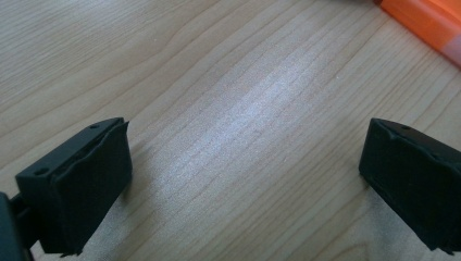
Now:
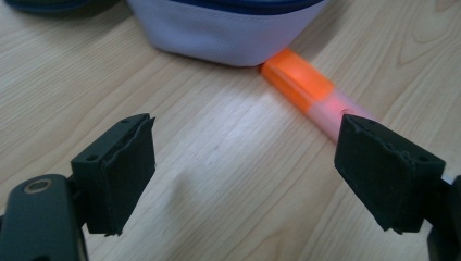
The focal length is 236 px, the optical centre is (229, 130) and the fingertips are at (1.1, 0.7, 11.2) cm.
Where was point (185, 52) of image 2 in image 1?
out of view
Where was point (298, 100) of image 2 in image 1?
[431, 32]
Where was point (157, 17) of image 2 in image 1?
out of view
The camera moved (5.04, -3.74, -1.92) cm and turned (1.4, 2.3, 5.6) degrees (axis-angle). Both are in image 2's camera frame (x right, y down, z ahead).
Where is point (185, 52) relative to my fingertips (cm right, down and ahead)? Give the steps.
Same point in image 1: out of view, so can't triangulate
Estimated depth: about 15.3 cm
Right of the camera = (x - centre x) * depth / focal length = (185 - 229) * 15.3 / 236 = -2.9 cm
Down from the camera = (y - centre y) * depth / focal length = (52 - 130) * 15.3 / 236 = -5.1 cm
From the fingertips = (right, down, depth) - fingertips = (-2.9, -5.1, 15.3) - (1.1, 0.7, 11.2) = (-4.0, -5.8, 4.1) cm
Would the fingertips close on that exact spot? no
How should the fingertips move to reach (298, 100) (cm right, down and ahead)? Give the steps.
Same point in image 1: (431, 32)
Lens distortion: small
With the camera's turn undone = (431, 32) rotated by (-1.4, -2.3, -5.6) degrees = (403, 24)
Shift in x = 403 - 298 = 105 px
Pixels from centre = 403 - 229 = 174 px
Depth = (focal length * move right - pixels from centre * move ahead) / shift = (236 * 5.04 - 174 * (-1.92)) / 105 = (1189.44 - (-334.08)) / 105 = 1523.52 / 105 = 14.5 cm
Right of the camera = (x - centre x) * depth / focal length = (298 - 229) * 14.5 / 236 = 4.2 cm
Down from the camera = (y - centre y) * depth / focal length = (100 - 130) * 14.5 / 236 = -1.8 cm
From the fingertips = (right, down, depth) - fingertips = (4.2, -1.8, 14.5) - (1.1, 0.7, 11.2) = (3.1, -2.5, 3.3) cm
Would the fingertips close on that exact spot? no
